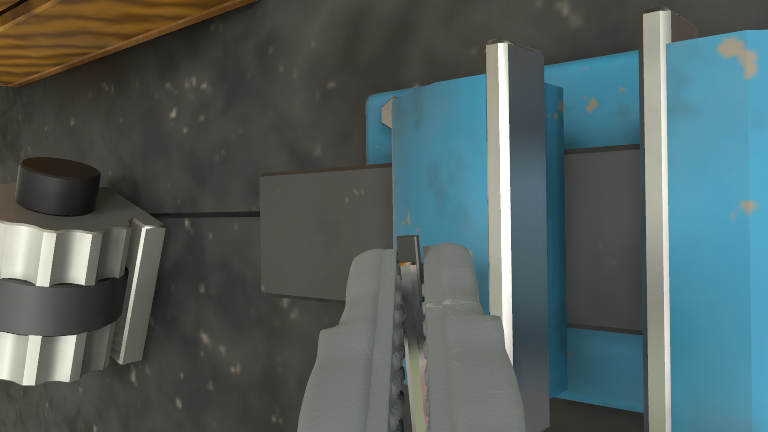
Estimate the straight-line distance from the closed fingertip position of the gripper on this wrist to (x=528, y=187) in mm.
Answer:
58

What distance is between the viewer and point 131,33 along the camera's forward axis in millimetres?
528

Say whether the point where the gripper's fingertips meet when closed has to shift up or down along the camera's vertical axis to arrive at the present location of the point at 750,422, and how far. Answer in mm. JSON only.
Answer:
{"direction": "down", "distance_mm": 32}

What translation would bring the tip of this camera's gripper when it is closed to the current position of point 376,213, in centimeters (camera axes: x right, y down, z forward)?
(-1.0, -1.6, 11.5)

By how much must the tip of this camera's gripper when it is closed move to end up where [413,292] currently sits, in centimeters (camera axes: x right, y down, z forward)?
(-0.1, 0.2, -1.4)

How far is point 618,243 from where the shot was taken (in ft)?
0.710

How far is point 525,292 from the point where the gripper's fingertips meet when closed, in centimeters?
5.1

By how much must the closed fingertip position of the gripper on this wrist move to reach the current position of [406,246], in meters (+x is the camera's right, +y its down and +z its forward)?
(-0.002, -0.008, -0.012)

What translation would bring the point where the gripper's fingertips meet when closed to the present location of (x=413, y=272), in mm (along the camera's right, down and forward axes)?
(-1, -2, -14)

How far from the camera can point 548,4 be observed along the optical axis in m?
0.323

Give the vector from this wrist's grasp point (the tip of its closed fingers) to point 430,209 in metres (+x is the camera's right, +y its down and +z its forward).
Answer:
(0.008, -0.017, 0.050)

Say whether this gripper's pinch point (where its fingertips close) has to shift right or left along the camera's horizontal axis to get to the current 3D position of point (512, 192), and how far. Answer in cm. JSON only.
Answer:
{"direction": "right", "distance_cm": 3.0}

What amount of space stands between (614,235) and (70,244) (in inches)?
15.46

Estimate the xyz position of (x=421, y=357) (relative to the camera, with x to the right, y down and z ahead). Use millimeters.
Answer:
(8, 32, 153)

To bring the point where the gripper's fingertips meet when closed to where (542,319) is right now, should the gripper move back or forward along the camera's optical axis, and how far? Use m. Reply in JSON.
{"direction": "forward", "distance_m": 0.044}

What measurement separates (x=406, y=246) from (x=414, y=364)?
0.027 m

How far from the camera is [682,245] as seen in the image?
6.51 inches

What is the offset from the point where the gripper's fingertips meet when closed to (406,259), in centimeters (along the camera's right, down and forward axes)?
(-0.2, -0.5, -1.2)

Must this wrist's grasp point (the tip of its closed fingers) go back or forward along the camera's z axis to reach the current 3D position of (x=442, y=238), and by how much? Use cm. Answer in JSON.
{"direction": "forward", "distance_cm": 4.4}
